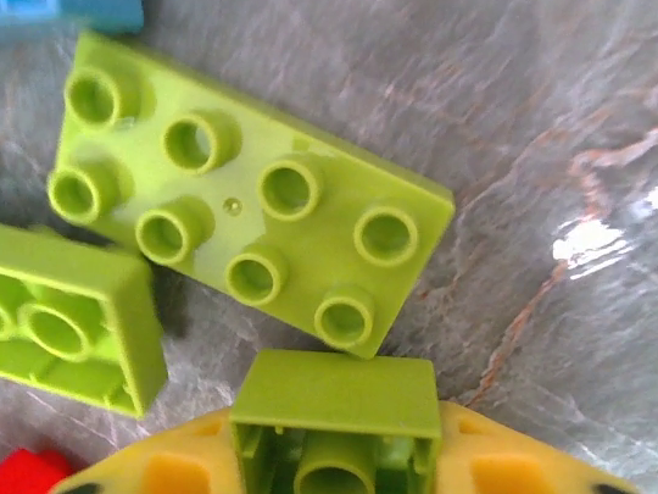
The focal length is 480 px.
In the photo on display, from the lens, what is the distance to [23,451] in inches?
4.54

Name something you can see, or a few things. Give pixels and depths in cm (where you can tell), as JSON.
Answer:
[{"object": "large green plate", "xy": [254, 212], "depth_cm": 7.8}, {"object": "small lime green brick", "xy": [333, 432]}]

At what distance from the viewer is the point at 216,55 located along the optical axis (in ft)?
0.262

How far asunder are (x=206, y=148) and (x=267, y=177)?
0.044 ft

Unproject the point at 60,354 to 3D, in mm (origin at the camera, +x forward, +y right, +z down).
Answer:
(89, -50, 20)

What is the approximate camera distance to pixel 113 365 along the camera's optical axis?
9.6 cm

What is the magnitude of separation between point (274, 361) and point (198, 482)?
0.084ft

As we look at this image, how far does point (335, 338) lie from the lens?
7.7 centimetres

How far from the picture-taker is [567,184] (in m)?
0.075

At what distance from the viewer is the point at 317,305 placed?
0.264 ft

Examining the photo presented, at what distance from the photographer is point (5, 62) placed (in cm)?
8.8

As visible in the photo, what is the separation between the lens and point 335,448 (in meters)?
0.077

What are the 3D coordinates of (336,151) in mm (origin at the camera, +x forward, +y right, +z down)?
(72, 1, -14)

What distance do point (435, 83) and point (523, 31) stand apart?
0.047 feet

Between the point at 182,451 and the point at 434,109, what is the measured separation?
6.6cm
